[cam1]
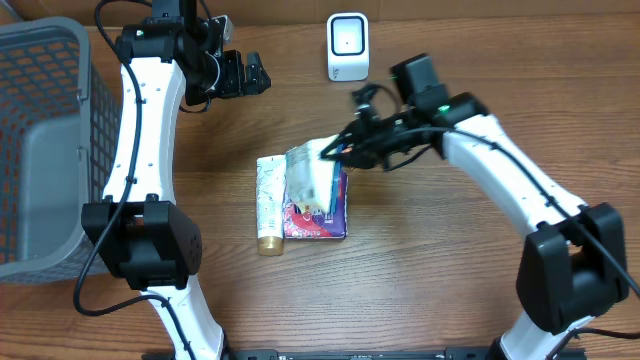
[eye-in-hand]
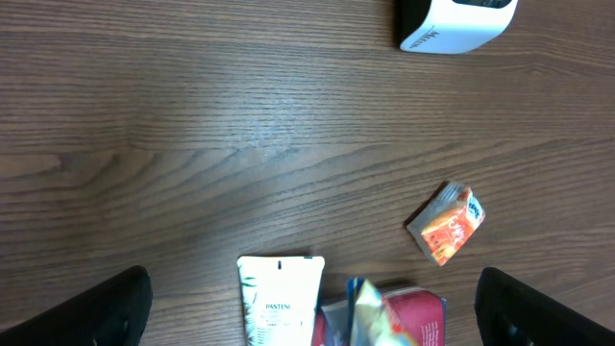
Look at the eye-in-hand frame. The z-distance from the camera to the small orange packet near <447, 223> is 11.9 inches.
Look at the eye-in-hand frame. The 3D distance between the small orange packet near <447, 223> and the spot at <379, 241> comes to 2.7 inches.
